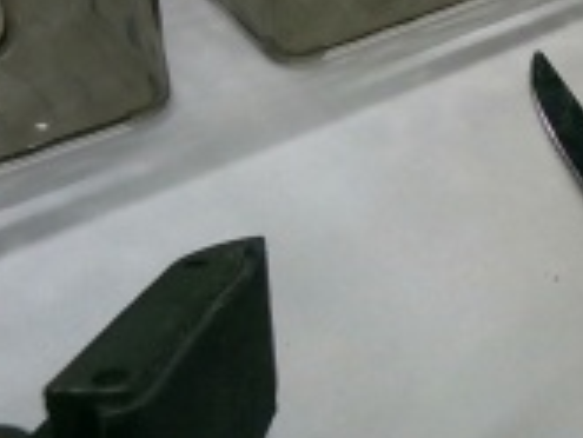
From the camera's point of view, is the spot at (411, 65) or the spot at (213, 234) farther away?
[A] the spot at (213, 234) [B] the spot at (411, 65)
[B] the spot at (411, 65)

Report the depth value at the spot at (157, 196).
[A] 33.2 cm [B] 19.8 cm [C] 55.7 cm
[B] 19.8 cm

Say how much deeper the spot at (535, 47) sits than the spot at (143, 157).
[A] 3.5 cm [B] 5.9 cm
[A] 3.5 cm

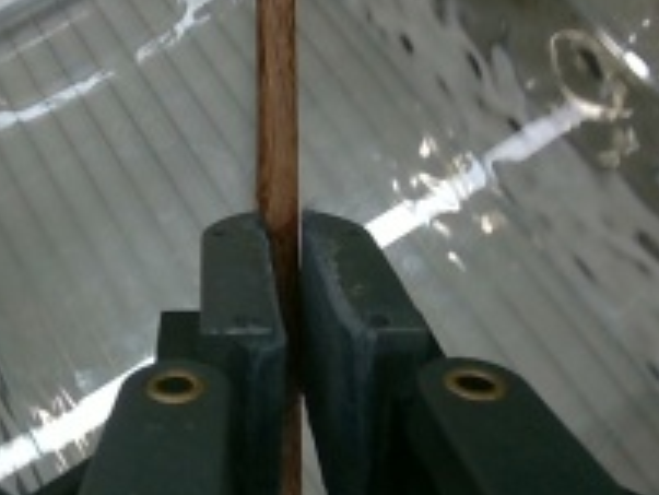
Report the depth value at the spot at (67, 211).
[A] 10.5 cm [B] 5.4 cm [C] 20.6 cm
[C] 20.6 cm

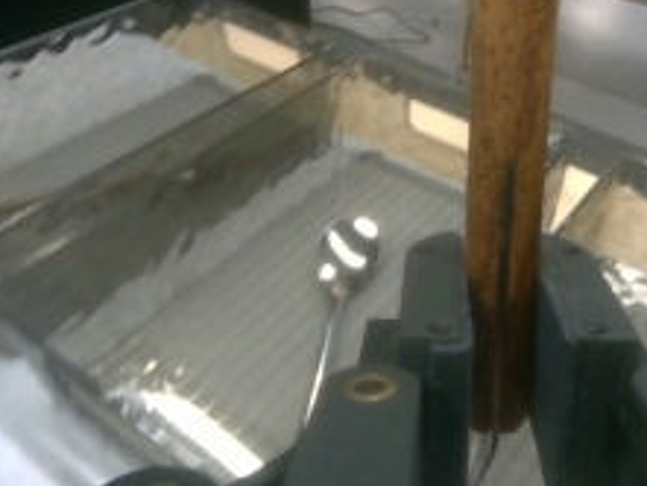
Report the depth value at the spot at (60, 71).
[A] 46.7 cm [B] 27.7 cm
[A] 46.7 cm

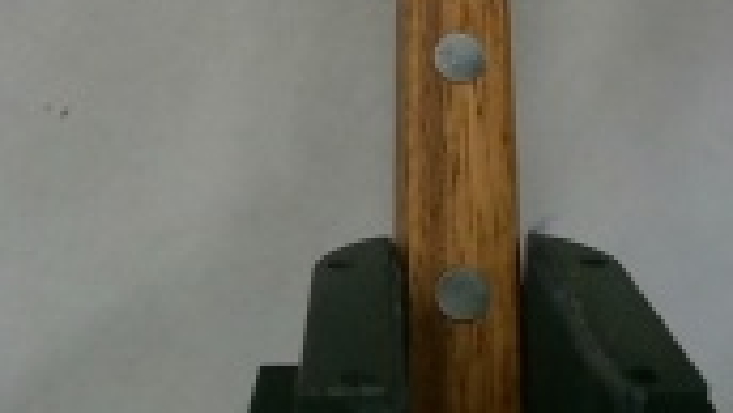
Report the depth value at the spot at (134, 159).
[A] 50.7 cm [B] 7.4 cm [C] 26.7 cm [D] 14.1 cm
[D] 14.1 cm

